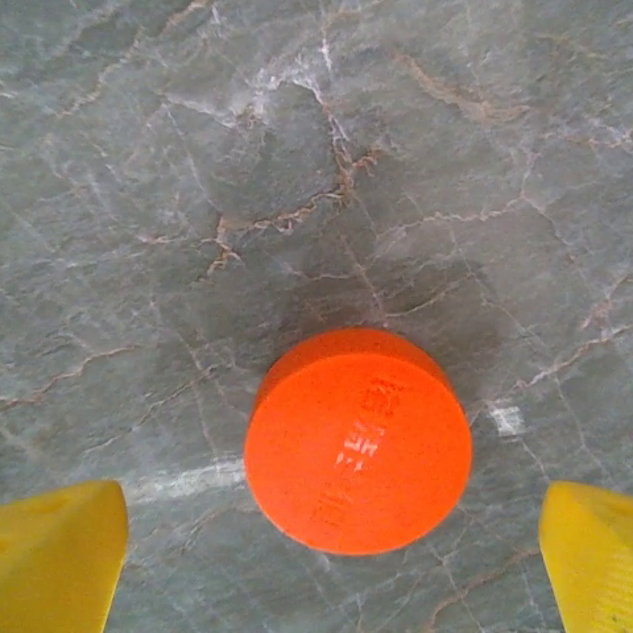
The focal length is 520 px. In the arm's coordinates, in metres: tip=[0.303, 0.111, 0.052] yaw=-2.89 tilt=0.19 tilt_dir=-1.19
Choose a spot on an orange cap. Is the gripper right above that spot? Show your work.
Orange cap: pixel (356, 439)
Where the gripper would land: (336, 451)
Offset right in the picture ≈ 0.004 m
Offset up in the picture ≈ 0.002 m
Picture right, in the arm's axes = (cos(yaw), sin(yaw)) = (cos(-2.89), sin(-2.89)) = (-0.969, -0.249)
Picture up, in the arm's axes = (-sin(yaw), cos(yaw)) = (0.249, -0.969)
Move = offset right × picture right + offset up × picture up = 0.004 × (-0.969, -0.249) + 0.002 × (0.249, -0.969) = (-0.003, -0.003) m
Goal = tip + move = (0.303, 0.111) + (-0.003, -0.003) = (0.300, 0.108) m
Length of the move = √((-0.003)² + (-0.003)²) = 0.004 m
Lined up (within 0.02 m)? 0.004 < 0.02, so yes
